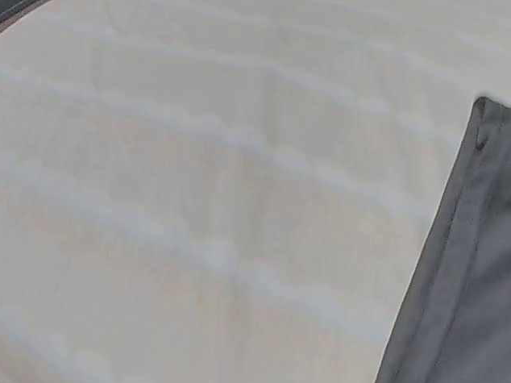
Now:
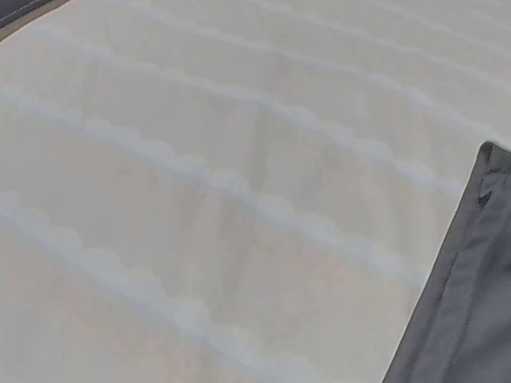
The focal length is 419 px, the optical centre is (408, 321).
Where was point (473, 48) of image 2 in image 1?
[460, 15]
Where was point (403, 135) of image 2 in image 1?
[402, 94]
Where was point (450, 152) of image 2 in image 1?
[447, 107]
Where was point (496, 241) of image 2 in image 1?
[495, 179]
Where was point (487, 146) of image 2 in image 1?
[481, 99]
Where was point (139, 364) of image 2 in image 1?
[172, 300]
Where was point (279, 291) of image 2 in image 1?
[299, 230]
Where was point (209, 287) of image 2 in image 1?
[234, 229]
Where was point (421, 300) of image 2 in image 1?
[431, 234]
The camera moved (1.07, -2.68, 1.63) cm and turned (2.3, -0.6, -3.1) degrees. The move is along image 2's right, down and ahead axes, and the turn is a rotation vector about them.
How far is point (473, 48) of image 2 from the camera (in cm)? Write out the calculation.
In image 1: (460, 15)
Lens distortion: too large to triangulate
Estimated depth ≈ 37.1 cm
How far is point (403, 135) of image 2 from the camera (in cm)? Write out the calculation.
In image 1: (402, 94)
Lens distortion: too large to triangulate
Estimated depth ≈ 27.4 cm
